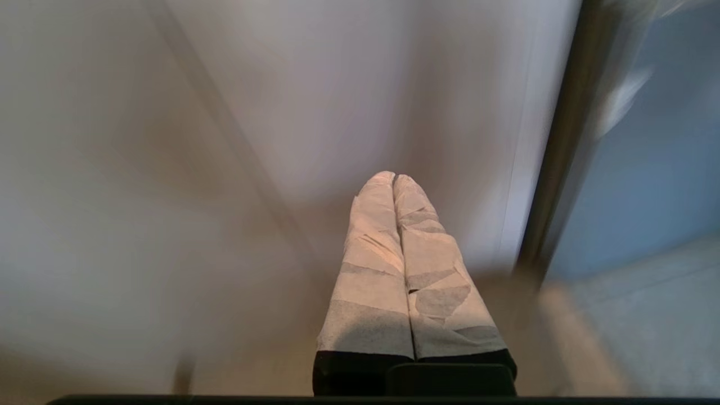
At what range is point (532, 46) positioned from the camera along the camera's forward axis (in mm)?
567

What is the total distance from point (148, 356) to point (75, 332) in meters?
0.249

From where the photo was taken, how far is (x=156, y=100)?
502 millimetres

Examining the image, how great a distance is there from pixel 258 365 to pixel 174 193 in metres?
0.695

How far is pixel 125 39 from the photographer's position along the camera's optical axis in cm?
43.5

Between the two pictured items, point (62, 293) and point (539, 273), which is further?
point (539, 273)

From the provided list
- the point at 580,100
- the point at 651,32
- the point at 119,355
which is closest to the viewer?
the point at 651,32

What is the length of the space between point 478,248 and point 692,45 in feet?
1.980

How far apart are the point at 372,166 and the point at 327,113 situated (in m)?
0.146

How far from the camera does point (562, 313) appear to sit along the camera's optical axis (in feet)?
3.344

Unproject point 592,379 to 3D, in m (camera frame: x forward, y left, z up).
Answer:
(0.913, -0.586, -0.434)

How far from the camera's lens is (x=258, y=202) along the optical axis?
0.695 m

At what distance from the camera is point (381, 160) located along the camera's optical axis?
678mm

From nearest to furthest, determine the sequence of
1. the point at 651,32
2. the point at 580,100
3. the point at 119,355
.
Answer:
the point at 651,32 → the point at 580,100 → the point at 119,355

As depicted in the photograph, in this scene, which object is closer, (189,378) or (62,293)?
(62,293)

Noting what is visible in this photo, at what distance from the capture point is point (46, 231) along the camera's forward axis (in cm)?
63.2

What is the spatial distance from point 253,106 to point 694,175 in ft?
3.009

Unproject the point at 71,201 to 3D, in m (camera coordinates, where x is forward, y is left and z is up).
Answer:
(0.597, 0.462, 0.007)

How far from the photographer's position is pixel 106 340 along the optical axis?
857 millimetres

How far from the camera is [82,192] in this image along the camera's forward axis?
59.0 cm

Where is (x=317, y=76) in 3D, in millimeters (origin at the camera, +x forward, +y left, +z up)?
(526, 57, 184)

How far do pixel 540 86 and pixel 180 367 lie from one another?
3.848 feet

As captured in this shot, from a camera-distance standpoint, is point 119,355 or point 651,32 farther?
point 119,355
